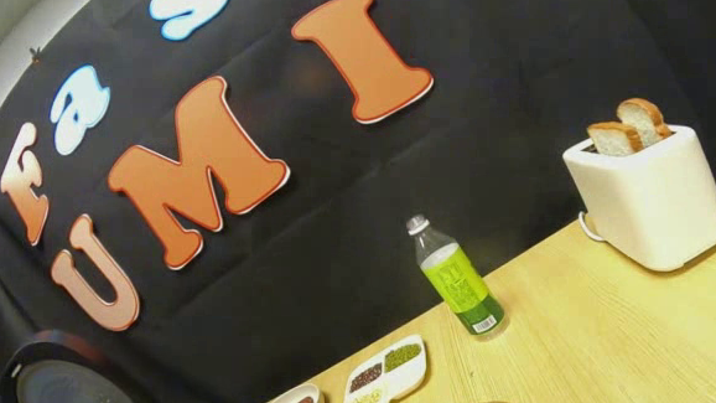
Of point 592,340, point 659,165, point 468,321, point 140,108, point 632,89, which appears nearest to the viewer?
point 659,165

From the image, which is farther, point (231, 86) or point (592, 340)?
point (231, 86)

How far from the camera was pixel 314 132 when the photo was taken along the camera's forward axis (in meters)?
0.748

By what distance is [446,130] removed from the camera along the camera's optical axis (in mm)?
718

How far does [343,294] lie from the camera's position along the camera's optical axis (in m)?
0.787

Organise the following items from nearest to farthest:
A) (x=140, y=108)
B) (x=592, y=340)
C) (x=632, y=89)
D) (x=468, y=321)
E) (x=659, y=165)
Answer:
1. (x=659, y=165)
2. (x=592, y=340)
3. (x=468, y=321)
4. (x=632, y=89)
5. (x=140, y=108)

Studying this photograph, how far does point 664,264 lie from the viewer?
0.328 meters

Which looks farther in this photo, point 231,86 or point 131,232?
point 131,232

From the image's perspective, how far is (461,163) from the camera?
0.722 meters

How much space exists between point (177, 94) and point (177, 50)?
0.407 feet

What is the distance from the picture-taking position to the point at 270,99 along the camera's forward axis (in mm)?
748

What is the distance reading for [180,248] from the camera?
0.815 metres

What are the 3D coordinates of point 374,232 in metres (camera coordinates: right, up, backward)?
(0.032, -0.067, -0.760)

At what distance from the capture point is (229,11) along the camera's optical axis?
0.735m

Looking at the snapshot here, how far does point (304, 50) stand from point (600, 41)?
0.584 metres

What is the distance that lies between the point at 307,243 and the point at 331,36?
0.466 m

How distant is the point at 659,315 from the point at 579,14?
68.6 cm

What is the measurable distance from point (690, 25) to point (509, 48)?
1.225 feet

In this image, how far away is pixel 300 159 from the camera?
0.759m

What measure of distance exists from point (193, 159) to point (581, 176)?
71.3 cm

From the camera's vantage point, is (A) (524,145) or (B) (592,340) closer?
(B) (592,340)

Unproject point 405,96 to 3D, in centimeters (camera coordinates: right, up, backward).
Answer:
(8.0, 22.7, -72.0)

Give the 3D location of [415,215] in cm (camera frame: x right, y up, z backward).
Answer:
(10.9, -2.9, -74.6)
